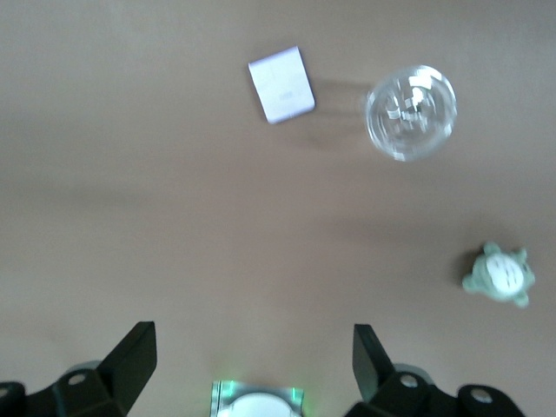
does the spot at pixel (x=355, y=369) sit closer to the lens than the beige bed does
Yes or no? no beige bed in view
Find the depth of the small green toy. approx. 53.2 centimetres
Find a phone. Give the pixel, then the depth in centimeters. no phone in view
